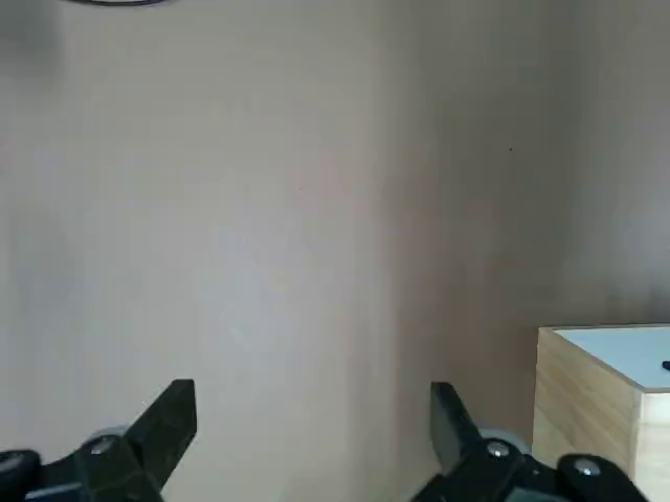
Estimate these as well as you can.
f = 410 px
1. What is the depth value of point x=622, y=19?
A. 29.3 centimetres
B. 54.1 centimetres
B
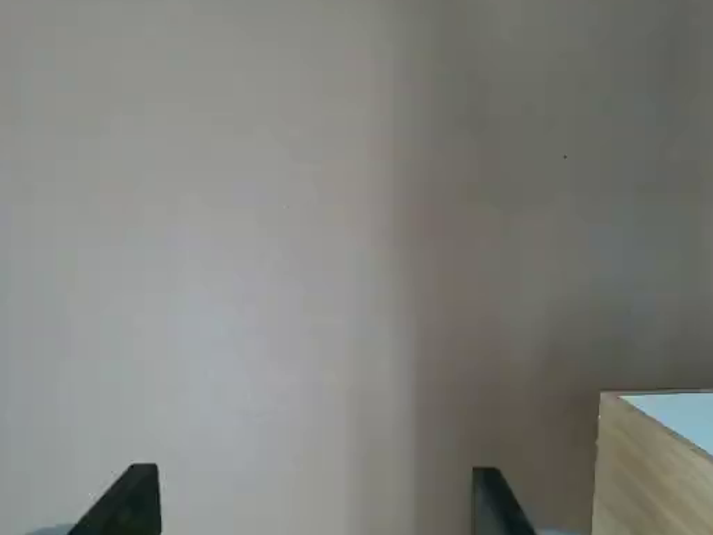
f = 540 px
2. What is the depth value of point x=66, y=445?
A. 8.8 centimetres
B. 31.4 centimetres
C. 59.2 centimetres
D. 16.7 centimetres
C
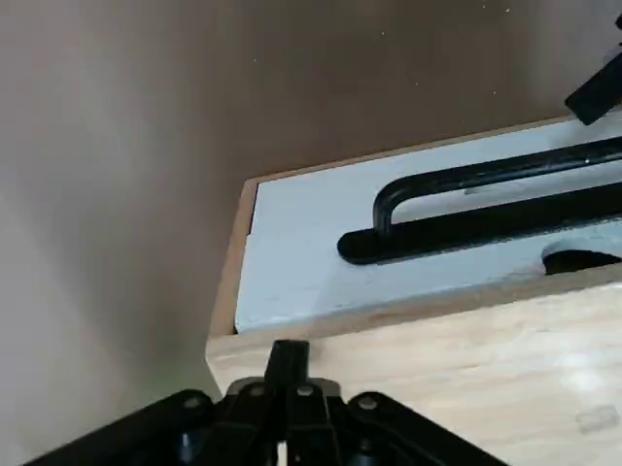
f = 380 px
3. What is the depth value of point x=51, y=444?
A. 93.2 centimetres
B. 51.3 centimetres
B
